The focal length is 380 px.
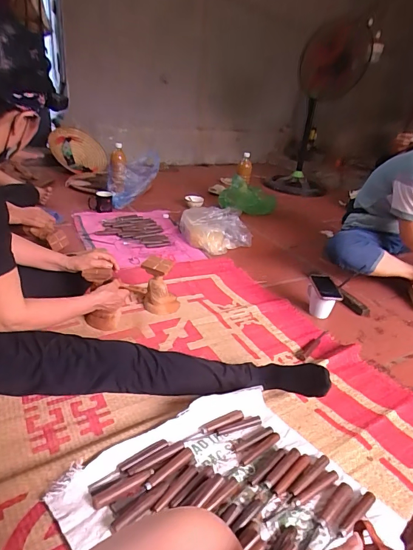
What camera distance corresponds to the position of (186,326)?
1184 millimetres

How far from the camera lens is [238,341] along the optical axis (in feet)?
3.77

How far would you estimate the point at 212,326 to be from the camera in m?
1.21

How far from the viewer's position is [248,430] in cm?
84.3

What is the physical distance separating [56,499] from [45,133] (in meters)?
2.33

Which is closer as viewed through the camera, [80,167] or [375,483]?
[375,483]

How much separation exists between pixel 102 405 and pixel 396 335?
977mm

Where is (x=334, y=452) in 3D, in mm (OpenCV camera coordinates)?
(275, 383, 821)

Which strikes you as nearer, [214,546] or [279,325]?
[214,546]

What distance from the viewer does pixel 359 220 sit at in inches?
64.57

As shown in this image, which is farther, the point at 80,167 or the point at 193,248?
the point at 80,167

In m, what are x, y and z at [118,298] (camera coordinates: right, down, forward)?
(-0.235, 0.062, 1.012)

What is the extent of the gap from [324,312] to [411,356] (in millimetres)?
293

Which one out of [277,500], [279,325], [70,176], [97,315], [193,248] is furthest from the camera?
[70,176]

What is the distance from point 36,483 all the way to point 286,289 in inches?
41.96

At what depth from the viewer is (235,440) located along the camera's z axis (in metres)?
0.82

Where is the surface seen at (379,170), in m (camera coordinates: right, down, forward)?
(0.703, -0.425, 1.545)

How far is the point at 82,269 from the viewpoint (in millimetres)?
1056

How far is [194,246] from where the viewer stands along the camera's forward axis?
1697 millimetres

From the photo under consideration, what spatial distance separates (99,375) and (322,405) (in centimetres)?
54.1

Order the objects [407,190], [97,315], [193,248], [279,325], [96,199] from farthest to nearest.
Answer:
[96,199] > [193,248] > [407,190] > [279,325] > [97,315]

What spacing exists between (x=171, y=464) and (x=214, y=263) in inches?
36.60

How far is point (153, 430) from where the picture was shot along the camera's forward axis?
2.561ft
